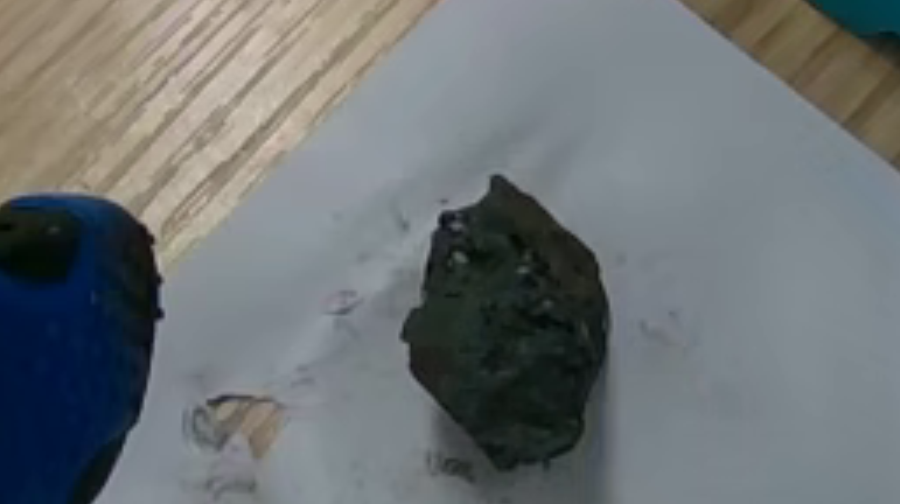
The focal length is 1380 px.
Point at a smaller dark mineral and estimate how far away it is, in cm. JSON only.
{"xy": [506, 337], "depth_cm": 13.4}
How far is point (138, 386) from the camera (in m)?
0.107
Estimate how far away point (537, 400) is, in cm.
13.4
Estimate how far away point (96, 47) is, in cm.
16.0
